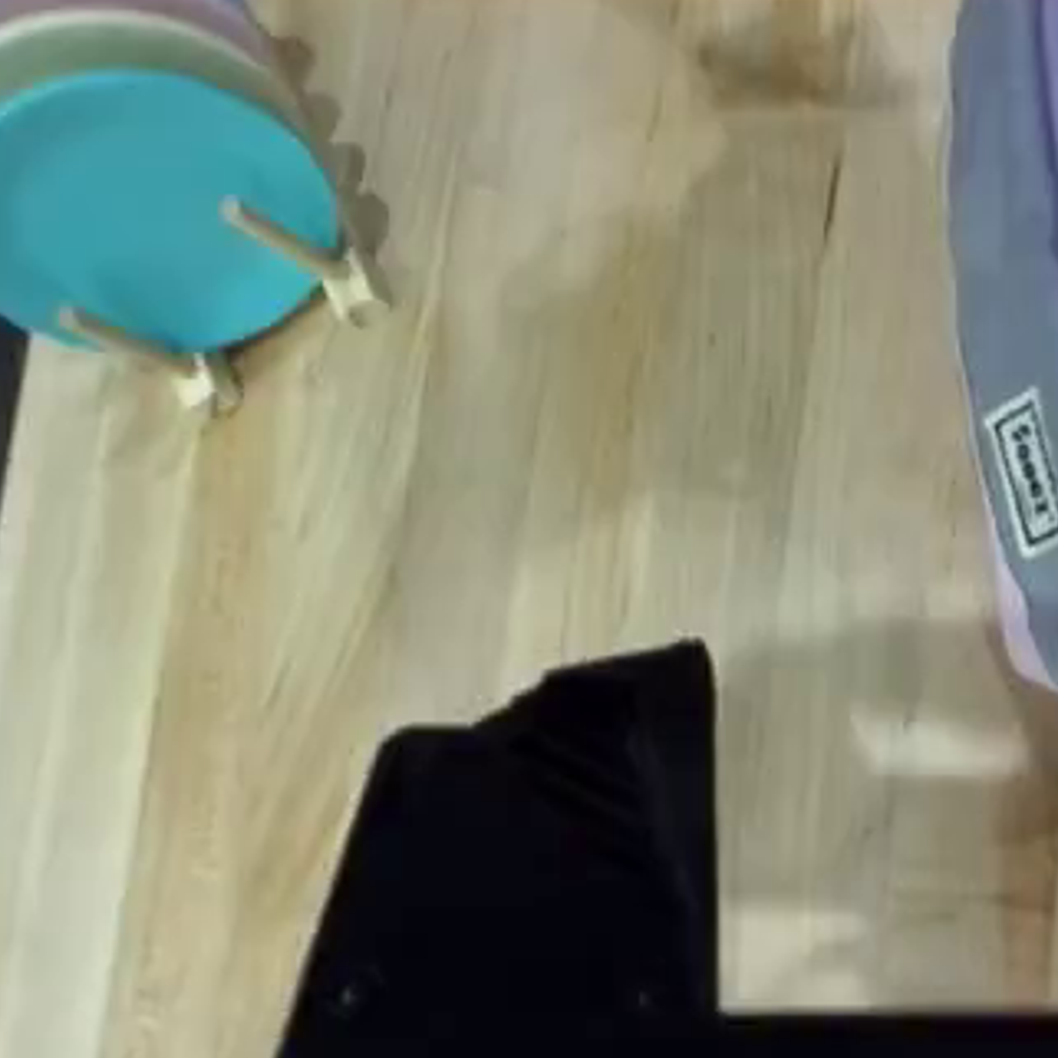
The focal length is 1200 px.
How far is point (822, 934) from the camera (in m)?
0.36
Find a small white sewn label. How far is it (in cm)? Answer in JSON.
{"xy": [1029, 479], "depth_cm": 30.2}
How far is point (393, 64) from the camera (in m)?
0.44
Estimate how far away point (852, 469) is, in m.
0.37
